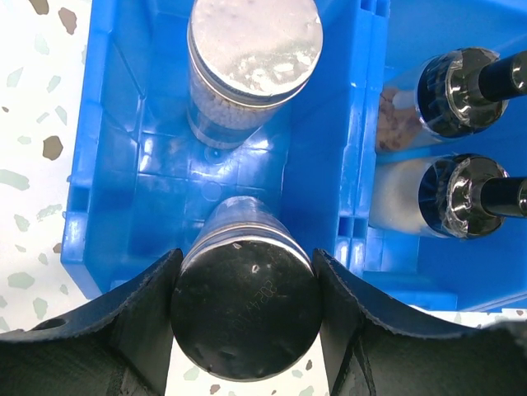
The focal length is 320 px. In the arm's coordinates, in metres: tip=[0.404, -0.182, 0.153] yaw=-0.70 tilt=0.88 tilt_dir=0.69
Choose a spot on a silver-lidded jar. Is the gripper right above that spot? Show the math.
Silver-lidded jar: pixel (245, 308)
Spot straight below the gripper: (251, 253)
Offset right in the picture ≈ -0.009 m
Offset up in the picture ≈ -0.011 m
Picture right, in the arm's axes = (cos(yaw), sin(yaw)) = (cos(-0.70), sin(-0.70)) = (0.765, -0.644)
Picture up, in the arm's axes = (-sin(yaw), cos(yaw)) = (0.644, 0.765)
Move = offset right × picture right + offset up × picture up = -0.009 × (0.765, -0.644) + (-0.011) × (0.644, 0.765) = (-0.014, -0.003) m
New position = tip + move = (0.404, -0.182) + (-0.014, -0.003) = (0.390, -0.185) m
Distance to move = √((-0.014)² + (-0.003)²) = 0.014 m
Lined up (within 0.02 m)? 0.014 < 0.02, so yes
